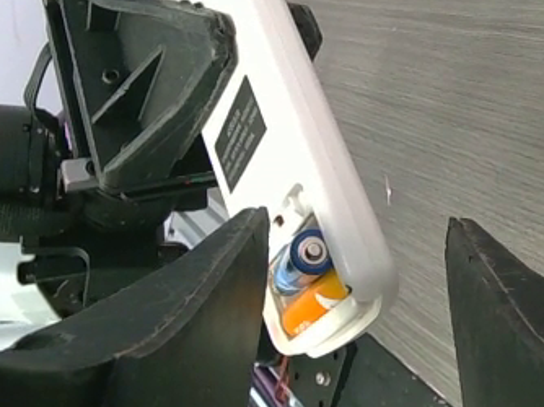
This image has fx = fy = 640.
To reach the orange battery near (311, 305), the hand has to go left.
Looking through the camera, the orange battery near (311, 305) is about 15.6 centimetres away.
